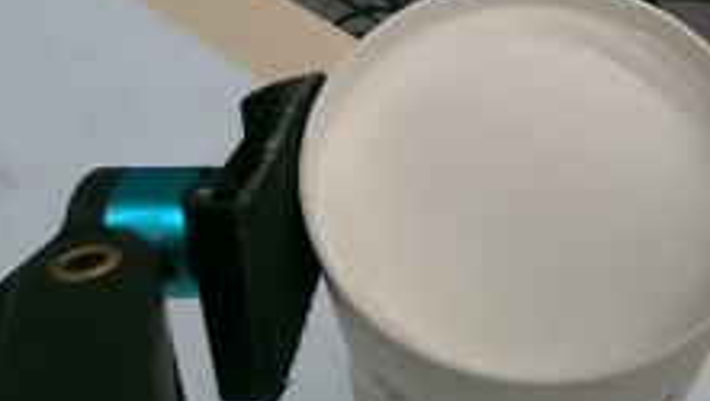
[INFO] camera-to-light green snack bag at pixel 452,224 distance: no light green snack bag in this image
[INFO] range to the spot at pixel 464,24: 3.9 inches
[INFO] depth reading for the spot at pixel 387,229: 3.4 inches
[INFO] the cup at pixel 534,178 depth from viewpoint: 3.4 inches
